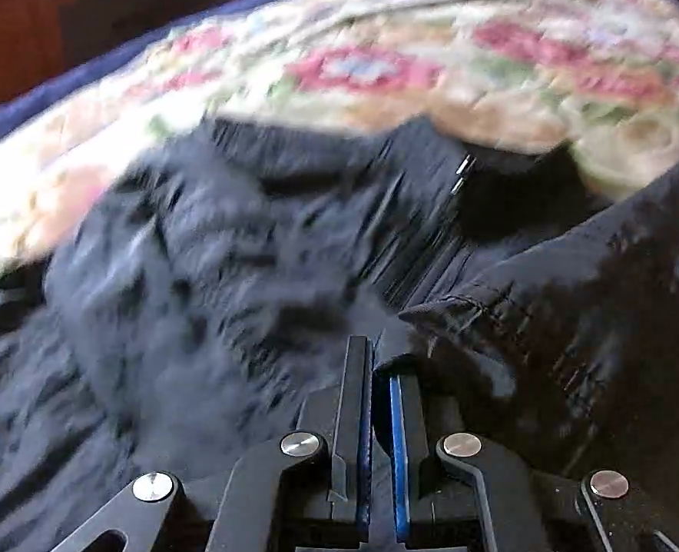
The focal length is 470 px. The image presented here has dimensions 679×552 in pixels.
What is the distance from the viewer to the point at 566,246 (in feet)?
0.537

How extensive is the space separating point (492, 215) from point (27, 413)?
0.314 meters

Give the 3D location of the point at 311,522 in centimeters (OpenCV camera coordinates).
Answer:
(-0.5, 3.8, 6.6)

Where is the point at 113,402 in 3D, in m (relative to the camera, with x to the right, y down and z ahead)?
(-0.114, 0.065, 0.215)

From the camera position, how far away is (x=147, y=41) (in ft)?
2.325

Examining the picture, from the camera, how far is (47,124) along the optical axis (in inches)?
19.30

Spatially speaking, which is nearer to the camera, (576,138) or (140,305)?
(140,305)

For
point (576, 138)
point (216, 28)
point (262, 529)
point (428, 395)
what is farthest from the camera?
point (216, 28)

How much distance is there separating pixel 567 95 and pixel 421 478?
56.5 centimetres

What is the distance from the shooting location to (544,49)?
651mm

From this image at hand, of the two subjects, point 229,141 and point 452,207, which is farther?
point 229,141

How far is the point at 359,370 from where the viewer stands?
0.098m

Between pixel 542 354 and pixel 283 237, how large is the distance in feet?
0.629

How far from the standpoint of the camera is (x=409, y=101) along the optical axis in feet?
1.583

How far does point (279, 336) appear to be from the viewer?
23.8 cm

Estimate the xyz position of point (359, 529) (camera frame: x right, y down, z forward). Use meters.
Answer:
(0.002, 0.039, 0.065)

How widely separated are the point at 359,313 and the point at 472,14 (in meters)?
0.784

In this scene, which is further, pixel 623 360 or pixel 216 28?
pixel 216 28

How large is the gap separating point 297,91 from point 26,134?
347 mm

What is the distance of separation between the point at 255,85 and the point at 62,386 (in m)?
0.416

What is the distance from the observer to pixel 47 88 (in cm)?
57.6

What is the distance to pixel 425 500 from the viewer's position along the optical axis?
66 millimetres

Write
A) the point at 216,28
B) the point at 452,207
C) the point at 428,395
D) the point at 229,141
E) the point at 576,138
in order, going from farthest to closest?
1. the point at 216,28
2. the point at 576,138
3. the point at 229,141
4. the point at 452,207
5. the point at 428,395
